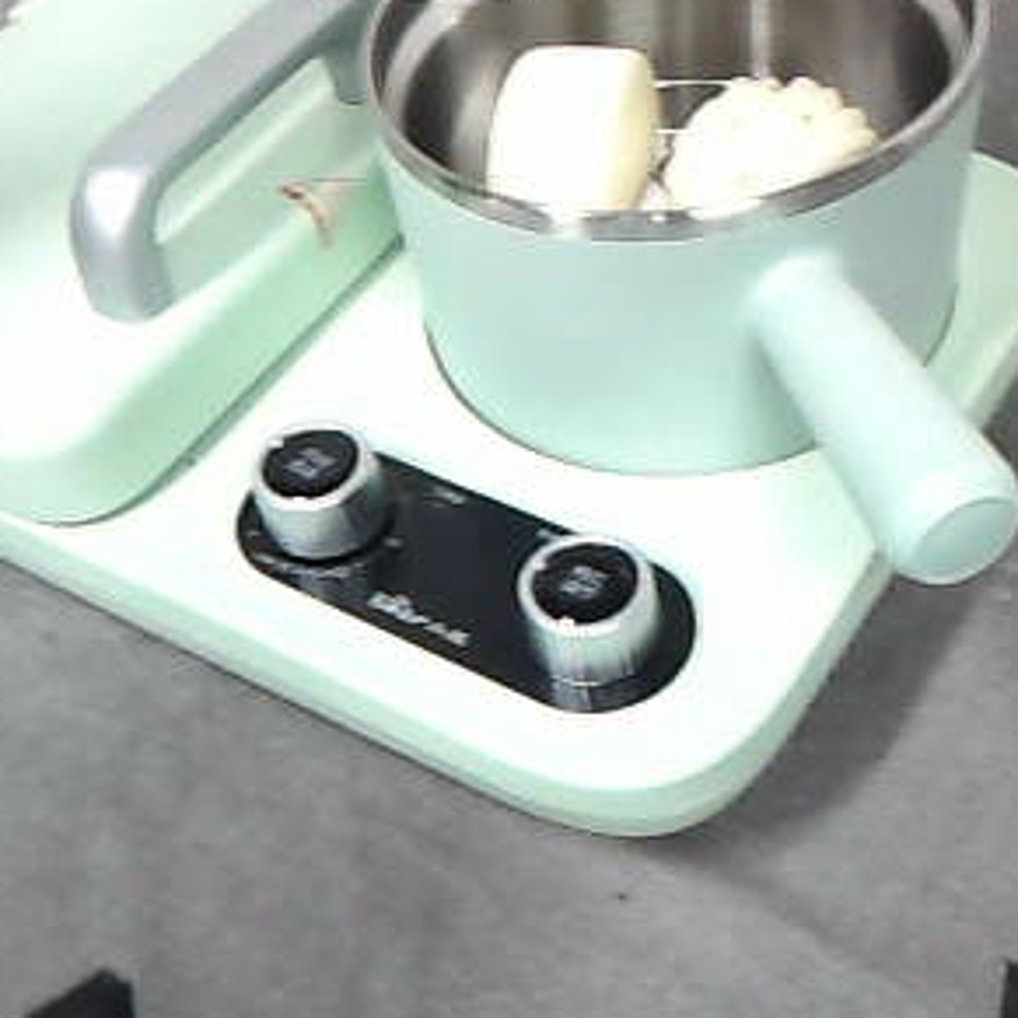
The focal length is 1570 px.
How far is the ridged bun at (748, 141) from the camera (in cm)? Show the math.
Actual size ≈ 5.1 cm
Edge pixels: (662, 176), (847, 102)
Size in the image = √((847 − 662)² + (176 − 102)²) = 199 px
Distance = focal length × actual size / size in the image = 1570 × 5.1 / 199 = 40.2 cm
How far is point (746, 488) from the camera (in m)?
0.41
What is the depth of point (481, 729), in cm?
37.8
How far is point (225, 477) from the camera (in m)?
0.44
